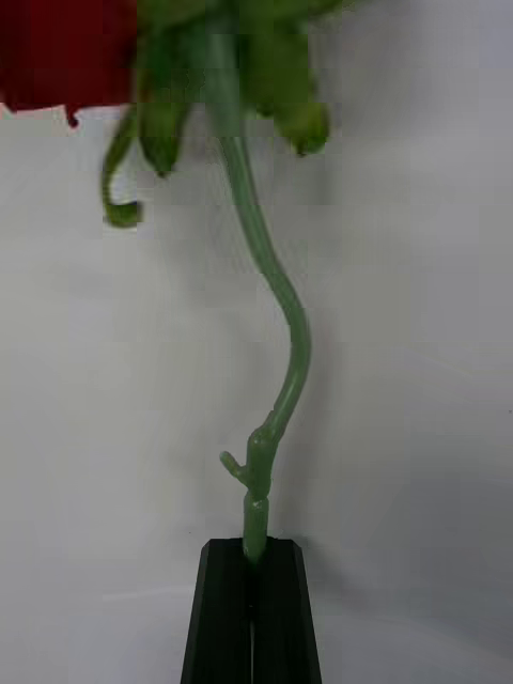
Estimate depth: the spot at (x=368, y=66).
3.8 in
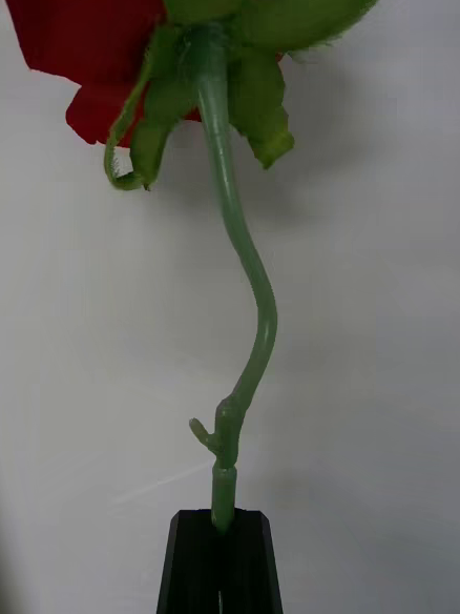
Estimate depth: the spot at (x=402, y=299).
5.7 in
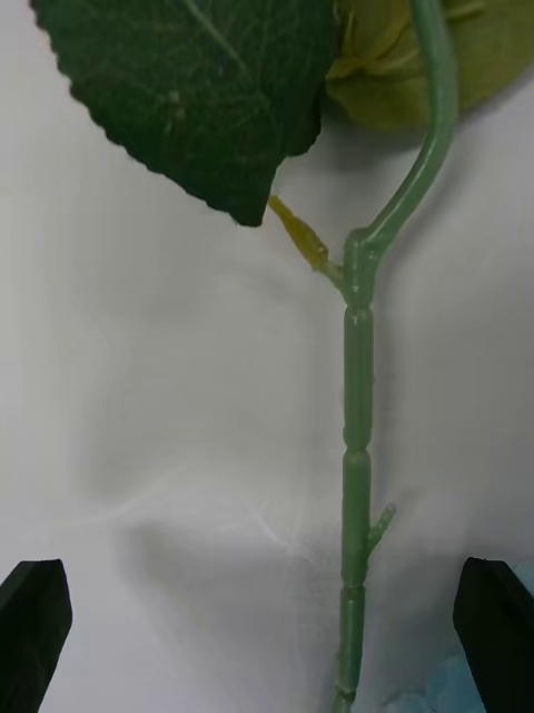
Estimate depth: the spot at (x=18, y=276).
4.2 in
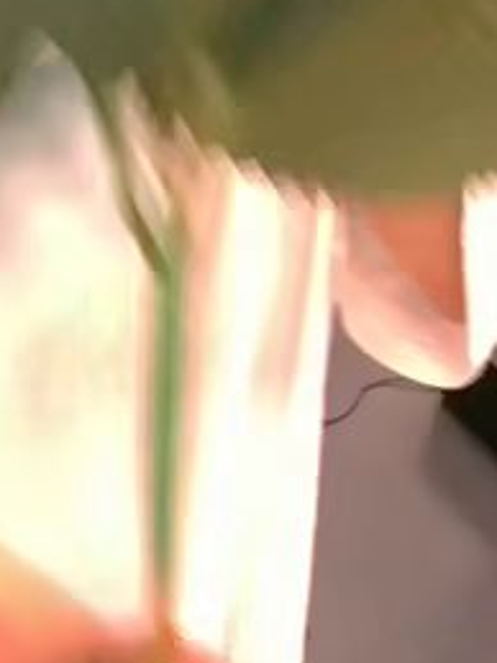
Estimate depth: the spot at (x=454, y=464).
87.9 in
